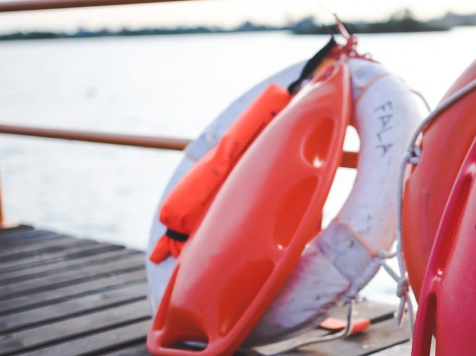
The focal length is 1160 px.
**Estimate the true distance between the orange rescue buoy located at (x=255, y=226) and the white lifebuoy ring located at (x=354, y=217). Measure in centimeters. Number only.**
20.5

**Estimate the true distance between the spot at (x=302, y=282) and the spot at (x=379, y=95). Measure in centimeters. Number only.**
46.1

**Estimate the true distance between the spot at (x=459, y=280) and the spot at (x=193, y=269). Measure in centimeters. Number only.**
65.3

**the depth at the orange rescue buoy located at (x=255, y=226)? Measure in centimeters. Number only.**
235.7

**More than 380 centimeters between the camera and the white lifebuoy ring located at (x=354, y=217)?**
No.

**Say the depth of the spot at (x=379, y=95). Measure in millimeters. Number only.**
2502

